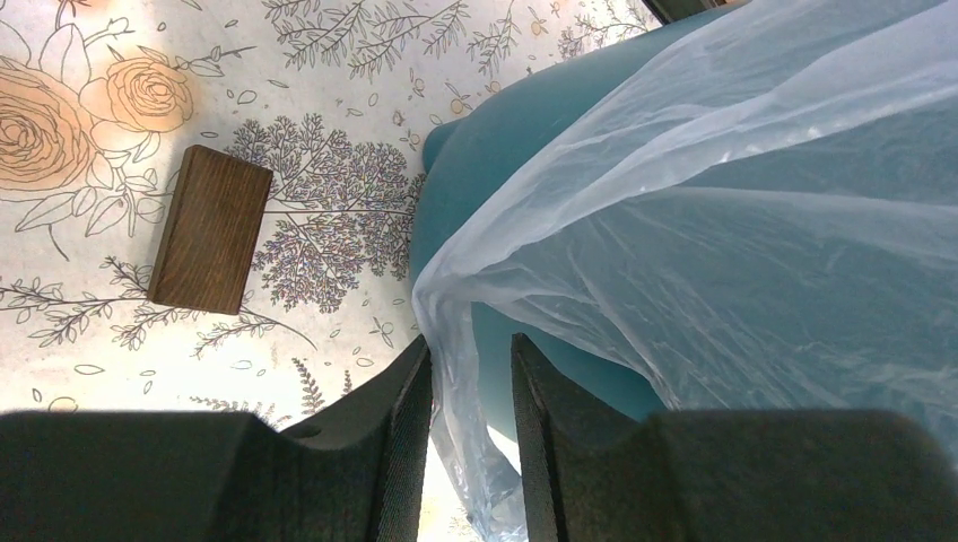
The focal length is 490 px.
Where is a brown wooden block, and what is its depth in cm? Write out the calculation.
Position in the image: (210, 229)
Edges: (191, 310), (229, 156)
Size in the image = √((229 - 191)² + (310 - 156)²) = 159 px
True size ≈ 5.9 cm
Depth = focal length · true size / size in the image = 490 · 5.9 / 159 = 18.2 cm
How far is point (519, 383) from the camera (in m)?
0.123
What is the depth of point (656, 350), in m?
0.146
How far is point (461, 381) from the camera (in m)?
0.153
